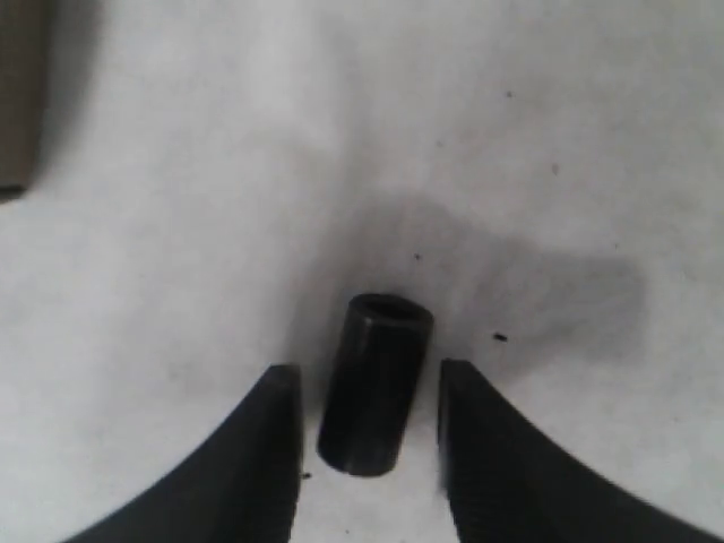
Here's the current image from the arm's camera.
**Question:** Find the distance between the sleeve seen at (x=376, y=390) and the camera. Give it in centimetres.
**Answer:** ~11.5 centimetres.

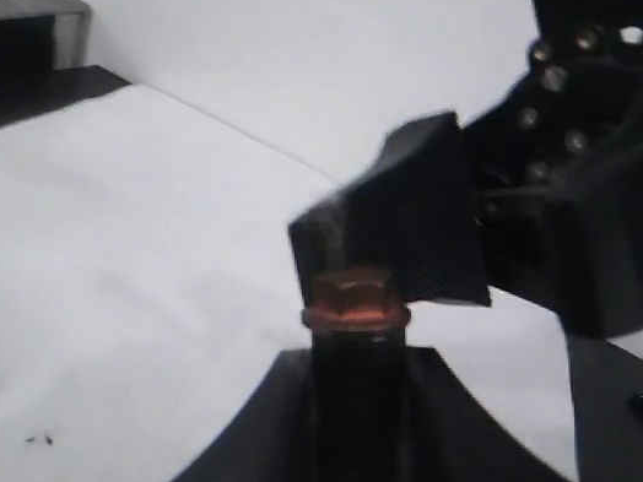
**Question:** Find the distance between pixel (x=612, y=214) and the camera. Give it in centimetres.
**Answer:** ~11.7 centimetres.

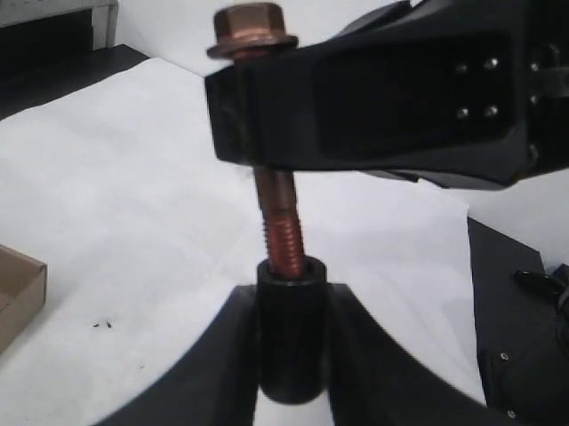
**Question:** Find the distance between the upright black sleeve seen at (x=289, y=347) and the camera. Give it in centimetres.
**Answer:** ~10.3 centimetres.

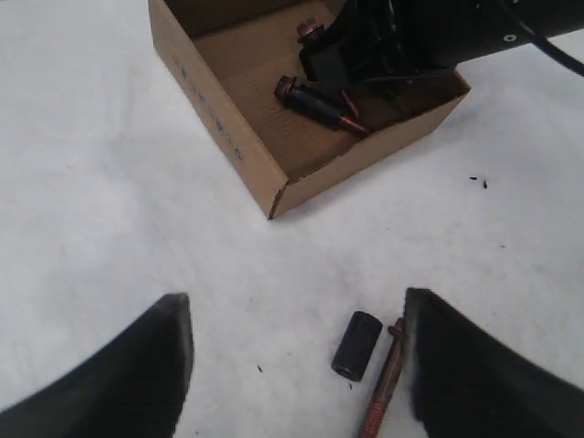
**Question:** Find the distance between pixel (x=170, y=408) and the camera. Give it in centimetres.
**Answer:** ~10.1 centimetres.

